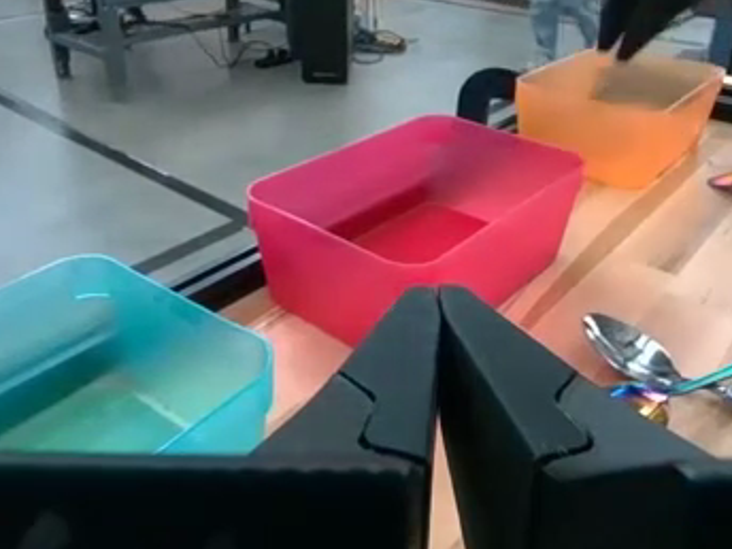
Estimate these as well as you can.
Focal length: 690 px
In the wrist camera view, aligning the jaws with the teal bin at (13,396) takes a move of 0.17 m left and 0.13 m down.
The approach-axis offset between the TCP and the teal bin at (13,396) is 0.15 m.
